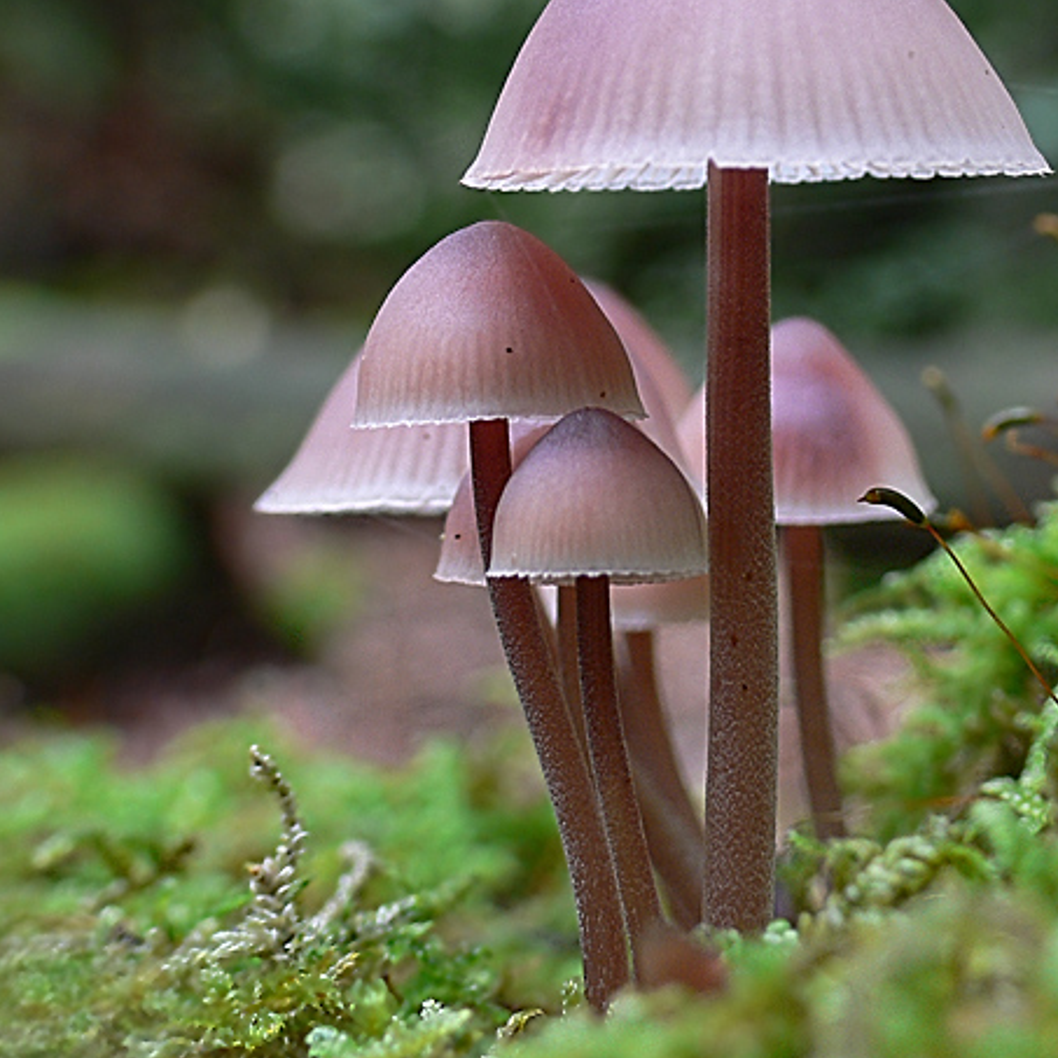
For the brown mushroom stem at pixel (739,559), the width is 4 millimeters.
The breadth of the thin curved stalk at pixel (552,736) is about 3 millimeters.
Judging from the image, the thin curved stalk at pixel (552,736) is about 37 millimeters long.
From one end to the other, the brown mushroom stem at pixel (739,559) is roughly 46 millimeters.
